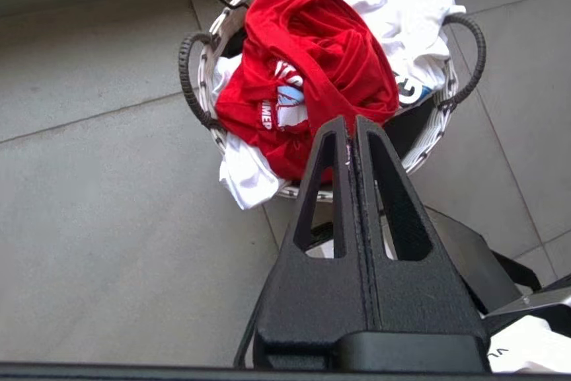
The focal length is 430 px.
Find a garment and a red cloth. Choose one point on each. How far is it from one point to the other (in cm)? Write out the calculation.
Garment: pixel (400, 4), depth ~ 64.3 cm
Red cloth: pixel (306, 29), depth ~ 60.4 cm
Difference in the image plane ~ 14.8 cm
Depth difference = 64.3 - 60.4 = 3.9 cm
Straight-line distance = sqrt(difference in the image plane**2 + depth difference**2) = sqrt(14.8**2 + 3.9**2) = 15.3 cm
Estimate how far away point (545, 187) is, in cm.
109.0
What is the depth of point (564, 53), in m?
1.156
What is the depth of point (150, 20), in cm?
92.6
